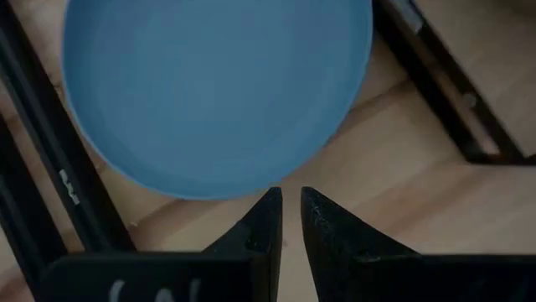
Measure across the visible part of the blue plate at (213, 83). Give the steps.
Real span ≈ 16.1 cm
Edge pixels: (68, 99), (353, 99)
Span in pixels = 353 − 68 = 285 px
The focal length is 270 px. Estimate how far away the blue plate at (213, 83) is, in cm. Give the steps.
Distance from the camera = focal length × real span / span in pixels = 270 × 16.1 / 285 = 15.3 cm
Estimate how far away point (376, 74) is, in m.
0.165
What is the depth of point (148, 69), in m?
0.166
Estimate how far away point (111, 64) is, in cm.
16.2
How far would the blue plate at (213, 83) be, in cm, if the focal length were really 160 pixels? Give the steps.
Distance from the camera = focal length × real span / span in pixels = 160 × 16.1 / 285 = 9.0 cm
